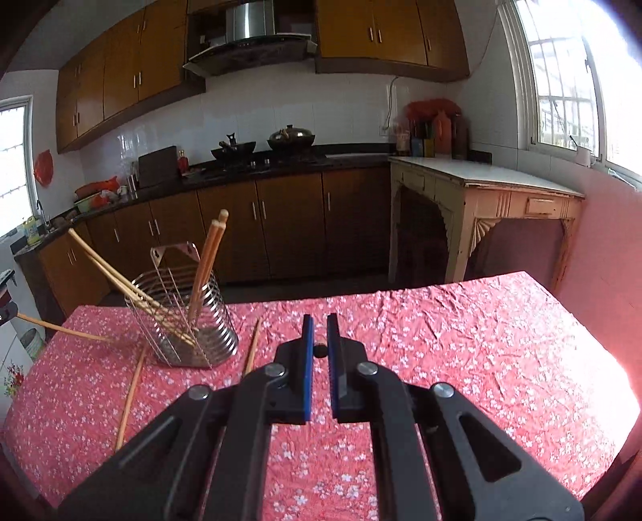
**What depth does the camera see the surface at (x=334, y=110) at?
Options: 317.8 cm | 85.0 cm | 164.3 cm | 614.6 cm**
164.3 cm

**What depth does the camera see the surface at (x=346, y=463) at?
Options: 37.6 cm | 13.7 cm | 19.1 cm | 26.8 cm**
19.1 cm

**What depth does the camera see the surface at (x=415, y=61) at?
Options: 75.9 cm | 32.1 cm | 116.8 cm | 49.3 cm**
116.8 cm

**What depth does the camera see the surface at (x=303, y=311) at?
Options: 43.2 cm | 65.3 cm | 28.5 cm**
43.2 cm

**What depth does the camera see the surface at (x=349, y=313) at?
Options: 339.4 cm | 41.8 cm | 168.8 cm | 84.0 cm**
41.8 cm

**What depth does the camera see the surface at (x=131, y=381) at?
Options: 9.3 cm | 15.7 cm | 26.7 cm**
26.7 cm

